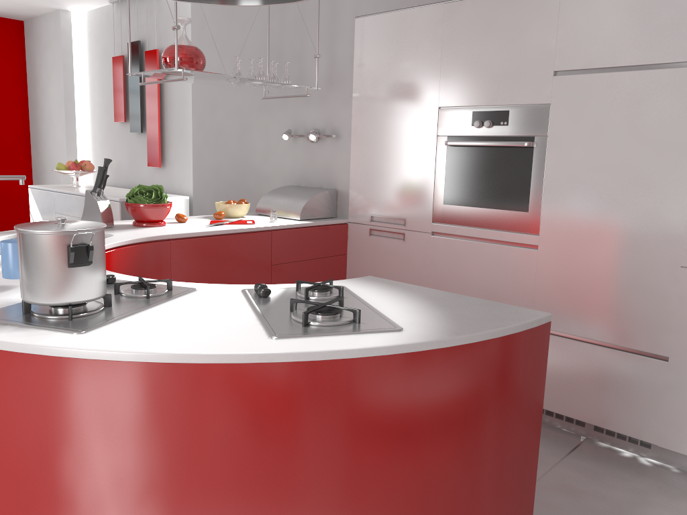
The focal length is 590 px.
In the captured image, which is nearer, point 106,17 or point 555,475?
point 555,475

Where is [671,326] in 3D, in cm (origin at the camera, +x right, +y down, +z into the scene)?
(134, 28, 242)

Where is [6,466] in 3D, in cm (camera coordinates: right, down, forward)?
(-69, 43, 121)

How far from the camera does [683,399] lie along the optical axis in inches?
95.5

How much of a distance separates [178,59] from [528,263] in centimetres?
194

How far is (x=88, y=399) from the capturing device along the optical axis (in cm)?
115

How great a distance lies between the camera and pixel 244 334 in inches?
49.2

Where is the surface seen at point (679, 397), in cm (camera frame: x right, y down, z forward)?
(138, 57, 243)

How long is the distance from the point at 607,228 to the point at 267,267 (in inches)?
65.3

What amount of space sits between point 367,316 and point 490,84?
1866 millimetres

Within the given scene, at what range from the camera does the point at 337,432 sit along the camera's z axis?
121 centimetres

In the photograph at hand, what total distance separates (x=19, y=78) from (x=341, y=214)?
4959 mm

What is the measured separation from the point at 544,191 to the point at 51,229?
2141 millimetres

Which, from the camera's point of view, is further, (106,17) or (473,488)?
(106,17)

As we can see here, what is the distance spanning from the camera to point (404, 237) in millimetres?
3299

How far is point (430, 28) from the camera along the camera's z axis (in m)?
3.05

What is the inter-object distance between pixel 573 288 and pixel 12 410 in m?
2.27

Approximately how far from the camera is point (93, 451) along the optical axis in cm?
117

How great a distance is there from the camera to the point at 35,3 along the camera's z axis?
5.72 m

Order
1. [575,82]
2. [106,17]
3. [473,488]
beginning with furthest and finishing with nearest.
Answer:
[106,17] → [575,82] → [473,488]

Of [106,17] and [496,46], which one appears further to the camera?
[106,17]

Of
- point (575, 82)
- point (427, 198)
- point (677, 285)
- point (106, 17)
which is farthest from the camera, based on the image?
point (106, 17)

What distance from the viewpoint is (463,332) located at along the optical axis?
132 cm
